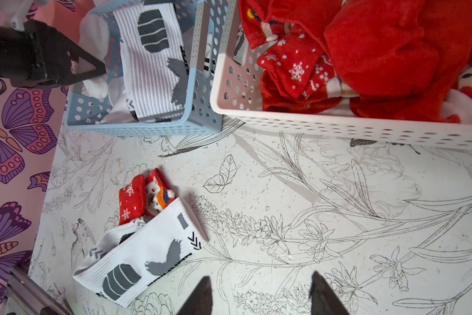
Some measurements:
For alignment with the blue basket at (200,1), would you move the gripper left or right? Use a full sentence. To reach the blue basket at (200,1), the hand has to go left.
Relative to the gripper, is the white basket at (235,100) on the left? yes
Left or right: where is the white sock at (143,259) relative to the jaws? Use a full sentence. To reach the white sock at (143,259), the hand has to go left.
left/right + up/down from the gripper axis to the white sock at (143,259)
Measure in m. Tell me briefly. Move 0.182 metres to the left and 0.176 metres down.
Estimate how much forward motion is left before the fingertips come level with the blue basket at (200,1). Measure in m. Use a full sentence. The remaining forward travel before the fingers are even with the blue basket at (200,1) is 0.255 metres.
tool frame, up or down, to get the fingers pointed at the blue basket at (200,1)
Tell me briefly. Move up.
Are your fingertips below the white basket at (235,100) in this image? Yes.
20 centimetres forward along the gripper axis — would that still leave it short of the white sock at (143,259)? no
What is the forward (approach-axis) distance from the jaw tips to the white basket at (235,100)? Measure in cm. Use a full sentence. Looking down the gripper's axis, the fingertips are behind the white basket at (235,100) by 20.4 centimetres.
